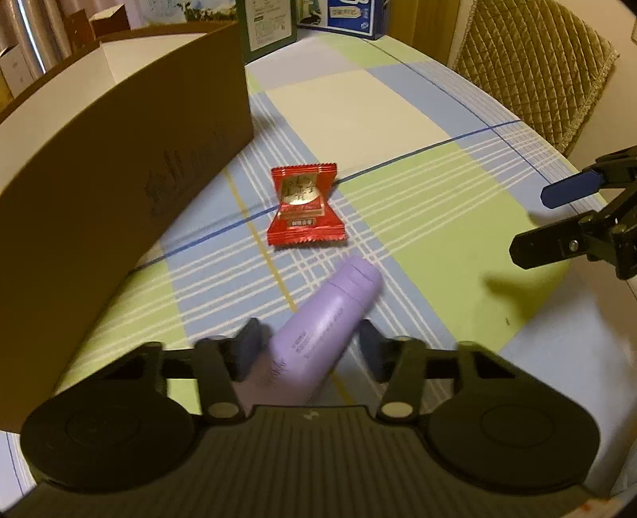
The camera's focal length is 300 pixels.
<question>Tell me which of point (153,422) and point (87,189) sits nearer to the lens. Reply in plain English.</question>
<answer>Comparing how far point (153,422) and point (87,189) are from the camera, the nearer is point (153,422).</answer>
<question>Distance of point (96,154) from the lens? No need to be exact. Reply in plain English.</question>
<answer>In camera coordinates, point (96,154) has a depth of 13 centimetres.</answer>
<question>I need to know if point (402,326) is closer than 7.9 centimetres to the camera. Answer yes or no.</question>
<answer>no</answer>
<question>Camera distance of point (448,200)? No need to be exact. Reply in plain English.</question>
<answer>From the lens, point (448,200) is about 23 centimetres away.</answer>
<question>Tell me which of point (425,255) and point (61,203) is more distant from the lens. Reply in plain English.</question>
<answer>Measured from the camera, the farther of point (425,255) and point (61,203) is point (425,255).</answer>
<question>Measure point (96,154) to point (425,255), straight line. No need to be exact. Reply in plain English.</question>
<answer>The straight-line distance between point (96,154) and point (425,255) is 22 centimetres.</answer>
